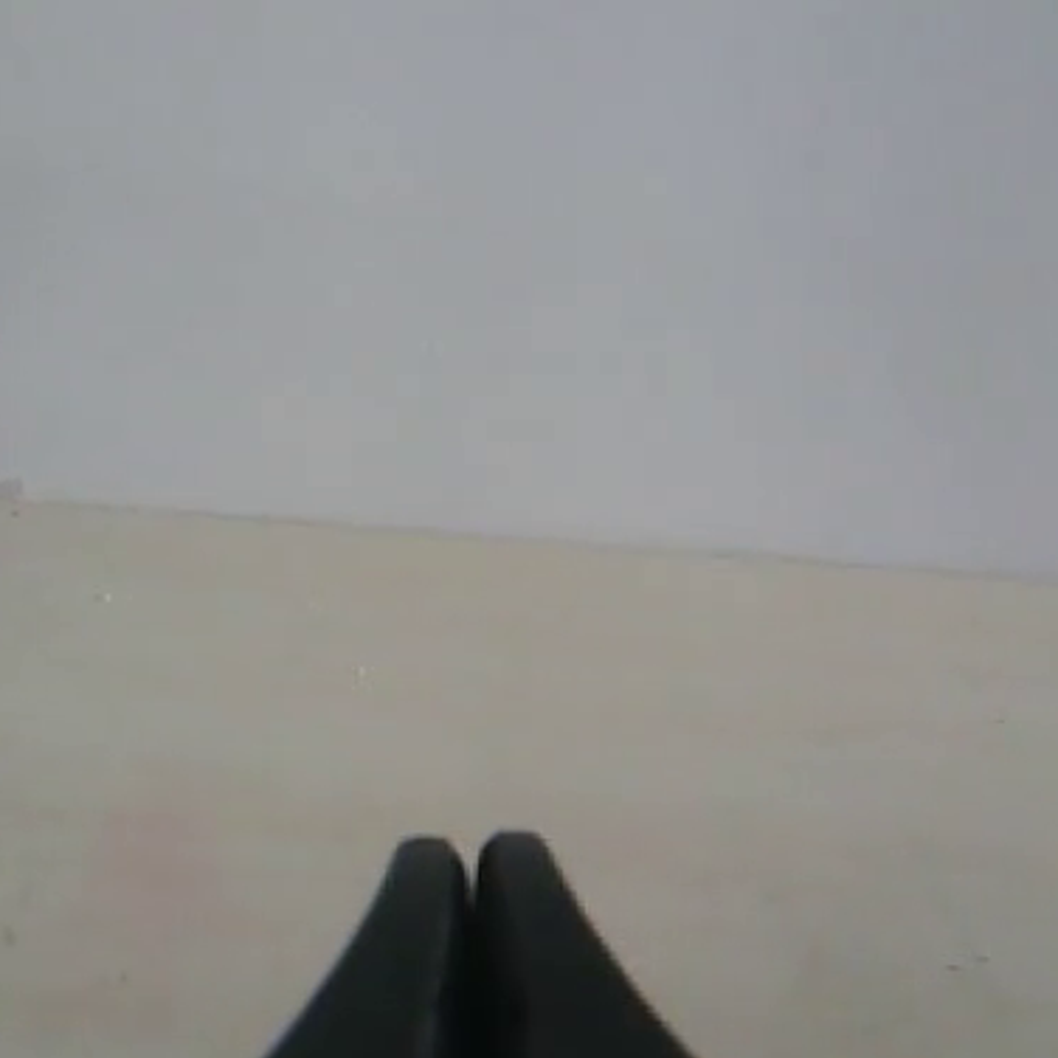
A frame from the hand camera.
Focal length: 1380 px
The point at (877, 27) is 10.0 inches above the table.
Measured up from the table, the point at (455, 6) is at 9.8 inches.
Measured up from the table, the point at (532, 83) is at 8.7 inches.
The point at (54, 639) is 0.0 inches above the table.
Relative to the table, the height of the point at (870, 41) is 9.8 inches.
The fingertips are 8.5 inches off the table.
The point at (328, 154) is 7.3 inches above the table.
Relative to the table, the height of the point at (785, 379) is 3.9 inches.
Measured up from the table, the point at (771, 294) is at 5.5 inches.
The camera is 11.8 inches above the table.
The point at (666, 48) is 9.4 inches above the table.
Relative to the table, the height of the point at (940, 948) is 0.0 inches.
